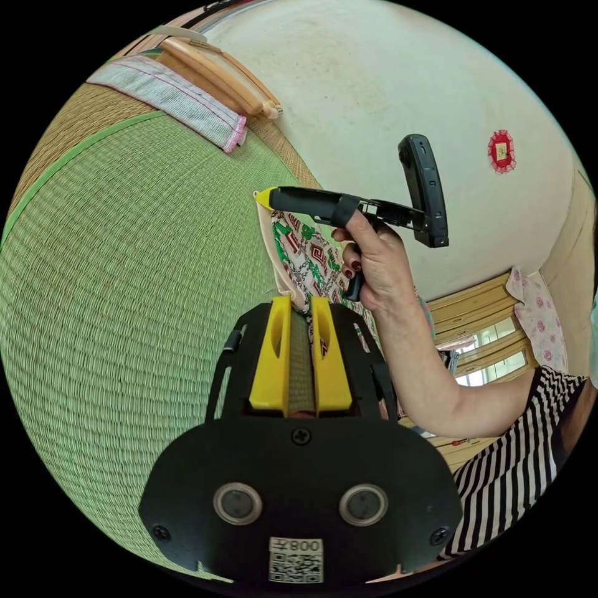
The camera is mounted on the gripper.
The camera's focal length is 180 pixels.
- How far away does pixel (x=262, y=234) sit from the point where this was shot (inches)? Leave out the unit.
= 10.4
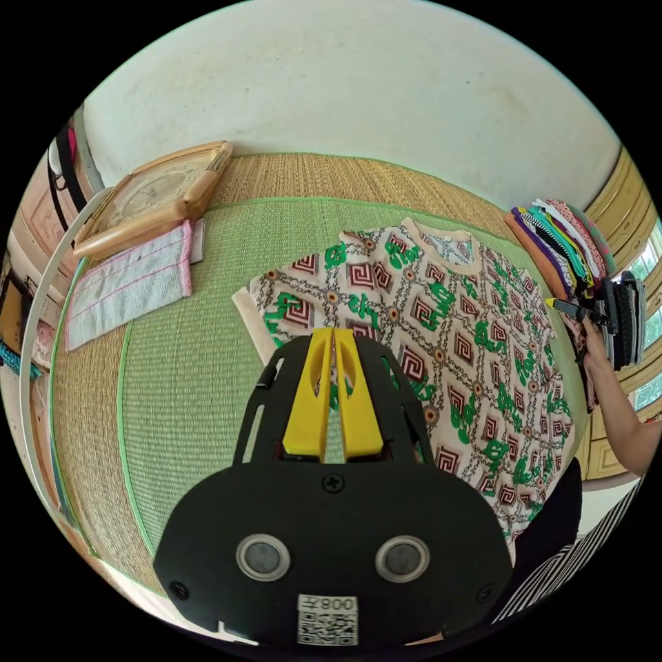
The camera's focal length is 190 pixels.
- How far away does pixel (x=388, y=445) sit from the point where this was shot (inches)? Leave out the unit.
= 2.4
